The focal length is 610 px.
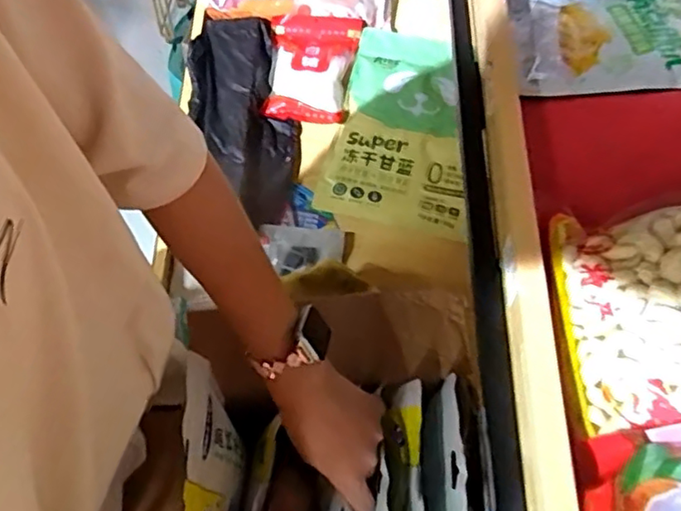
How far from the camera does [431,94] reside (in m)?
0.95

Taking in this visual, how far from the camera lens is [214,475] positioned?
19.40 inches

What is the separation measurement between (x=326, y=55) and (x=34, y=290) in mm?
776

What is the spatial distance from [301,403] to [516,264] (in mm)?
187

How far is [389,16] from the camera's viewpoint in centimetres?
100.0

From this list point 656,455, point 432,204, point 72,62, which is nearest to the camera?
point 72,62

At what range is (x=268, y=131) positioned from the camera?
90.7cm

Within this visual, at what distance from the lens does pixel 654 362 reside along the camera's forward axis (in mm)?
363

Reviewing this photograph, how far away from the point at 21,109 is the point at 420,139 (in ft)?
2.31

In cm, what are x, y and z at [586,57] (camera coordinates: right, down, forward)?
(18.4, -15.3, 48.9)

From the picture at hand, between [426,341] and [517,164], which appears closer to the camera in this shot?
[517,164]

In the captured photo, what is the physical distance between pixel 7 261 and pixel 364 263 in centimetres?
62.9

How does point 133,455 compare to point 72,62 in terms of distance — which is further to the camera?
point 133,455

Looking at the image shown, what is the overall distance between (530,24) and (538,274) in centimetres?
23.8

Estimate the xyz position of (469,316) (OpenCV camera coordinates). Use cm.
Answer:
(11.2, 5.3, 58.7)

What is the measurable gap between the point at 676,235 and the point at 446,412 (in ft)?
0.82

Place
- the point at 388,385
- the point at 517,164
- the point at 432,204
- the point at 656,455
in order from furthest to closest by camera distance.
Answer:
the point at 432,204 → the point at 388,385 → the point at 517,164 → the point at 656,455

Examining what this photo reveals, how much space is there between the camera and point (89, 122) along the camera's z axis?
0.32m

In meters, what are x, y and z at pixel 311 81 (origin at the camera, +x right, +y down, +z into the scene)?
(-0.046, -0.271, 0.926)

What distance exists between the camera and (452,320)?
0.58 m

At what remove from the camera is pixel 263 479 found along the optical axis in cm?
55.0

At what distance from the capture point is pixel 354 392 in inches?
20.37

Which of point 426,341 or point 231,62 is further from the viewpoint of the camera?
point 231,62
